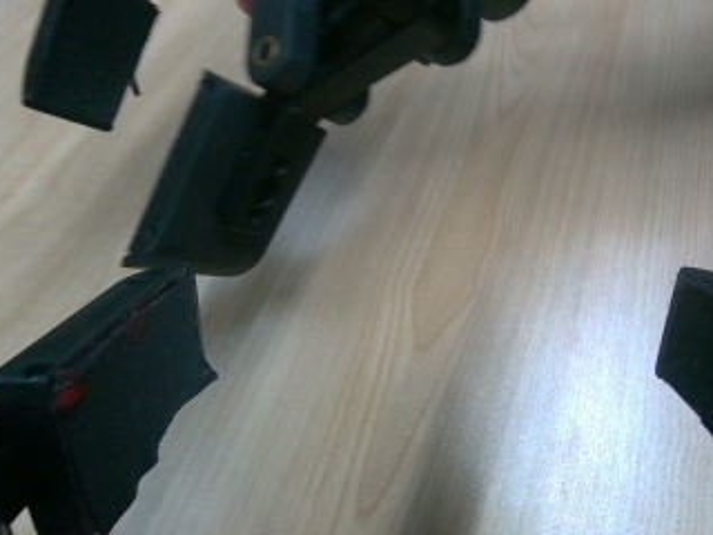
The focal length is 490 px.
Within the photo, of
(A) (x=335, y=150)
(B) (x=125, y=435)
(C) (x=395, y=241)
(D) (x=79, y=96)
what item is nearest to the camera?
(B) (x=125, y=435)

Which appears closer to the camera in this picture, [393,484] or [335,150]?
[393,484]

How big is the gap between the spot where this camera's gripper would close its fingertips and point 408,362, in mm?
68

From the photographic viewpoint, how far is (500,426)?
16.3 centimetres

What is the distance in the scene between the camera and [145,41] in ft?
0.496

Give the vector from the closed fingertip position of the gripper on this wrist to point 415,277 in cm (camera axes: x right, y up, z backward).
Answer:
(0.7, 0.4, -8.0)

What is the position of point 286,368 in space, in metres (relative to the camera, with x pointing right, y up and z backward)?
(-0.025, -0.037, -0.177)

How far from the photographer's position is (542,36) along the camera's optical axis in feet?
0.859

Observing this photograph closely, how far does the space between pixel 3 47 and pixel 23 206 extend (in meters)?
0.119

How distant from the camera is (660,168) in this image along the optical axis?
21.4 cm

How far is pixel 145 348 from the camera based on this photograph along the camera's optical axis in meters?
0.074

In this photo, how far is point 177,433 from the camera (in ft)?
0.550

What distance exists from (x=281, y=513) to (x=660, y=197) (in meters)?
0.199

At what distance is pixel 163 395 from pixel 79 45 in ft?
0.374

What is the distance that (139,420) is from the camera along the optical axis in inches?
2.84

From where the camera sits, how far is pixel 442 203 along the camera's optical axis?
8.24 inches

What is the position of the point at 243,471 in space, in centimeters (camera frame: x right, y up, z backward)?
(-3.7, -6.7, -16.0)

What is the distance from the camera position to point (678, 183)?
20.9cm

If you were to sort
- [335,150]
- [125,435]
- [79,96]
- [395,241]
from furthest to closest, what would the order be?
[335,150] → [395,241] → [79,96] → [125,435]

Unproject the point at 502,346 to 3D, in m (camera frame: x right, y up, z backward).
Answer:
(0.054, -0.029, -0.176)

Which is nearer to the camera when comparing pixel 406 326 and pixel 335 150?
pixel 406 326

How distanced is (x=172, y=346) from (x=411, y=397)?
10.7cm

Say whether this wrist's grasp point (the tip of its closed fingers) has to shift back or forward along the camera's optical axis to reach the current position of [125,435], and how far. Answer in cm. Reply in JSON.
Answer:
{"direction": "back", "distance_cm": 4.4}

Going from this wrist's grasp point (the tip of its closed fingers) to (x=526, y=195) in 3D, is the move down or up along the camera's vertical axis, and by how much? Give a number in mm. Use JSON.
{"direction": "up", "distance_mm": 40}

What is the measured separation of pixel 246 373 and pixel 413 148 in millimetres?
125

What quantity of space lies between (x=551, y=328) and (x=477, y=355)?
31 mm

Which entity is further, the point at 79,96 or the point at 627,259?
the point at 627,259
